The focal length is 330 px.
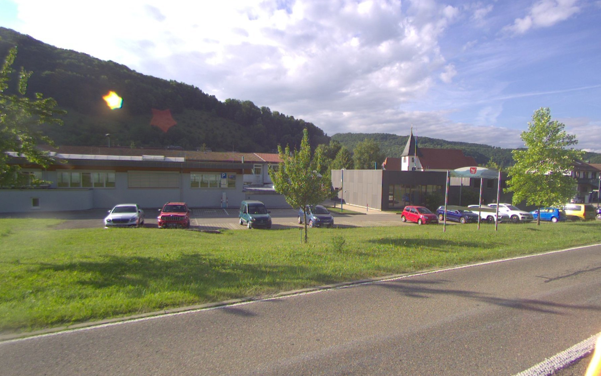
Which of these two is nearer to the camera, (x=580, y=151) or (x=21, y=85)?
(x=21, y=85)

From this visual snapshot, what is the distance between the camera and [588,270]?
21.1ft

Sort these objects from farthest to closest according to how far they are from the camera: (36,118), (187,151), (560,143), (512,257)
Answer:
(187,151) > (560,143) > (36,118) > (512,257)

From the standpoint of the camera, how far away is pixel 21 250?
9908mm

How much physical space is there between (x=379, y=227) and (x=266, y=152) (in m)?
43.8

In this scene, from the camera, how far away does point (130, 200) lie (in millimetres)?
33993

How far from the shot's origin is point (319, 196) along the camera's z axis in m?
13.2

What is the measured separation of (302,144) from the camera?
13.4 meters

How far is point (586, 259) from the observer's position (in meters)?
7.47

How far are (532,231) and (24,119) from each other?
67.0ft

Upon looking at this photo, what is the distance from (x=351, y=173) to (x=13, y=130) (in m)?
41.7

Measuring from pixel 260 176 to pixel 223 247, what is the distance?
45.9 m

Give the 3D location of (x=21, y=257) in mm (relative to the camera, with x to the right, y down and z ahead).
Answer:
(-7383, 1764, 8781)

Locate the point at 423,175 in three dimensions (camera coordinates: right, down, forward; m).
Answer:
(16.33, -1.59, 43.65)

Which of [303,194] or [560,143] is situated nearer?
[303,194]

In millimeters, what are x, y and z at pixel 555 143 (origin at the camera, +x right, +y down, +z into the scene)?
(17462, -2914, 22382)

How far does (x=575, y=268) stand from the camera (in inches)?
257

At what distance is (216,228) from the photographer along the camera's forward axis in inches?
796

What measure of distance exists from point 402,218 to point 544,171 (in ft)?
37.2

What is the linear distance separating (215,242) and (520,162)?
22713mm

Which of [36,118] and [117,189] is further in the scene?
[117,189]

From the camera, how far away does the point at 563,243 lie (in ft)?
33.6

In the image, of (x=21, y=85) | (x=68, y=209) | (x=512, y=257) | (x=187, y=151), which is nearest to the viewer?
(x=512, y=257)
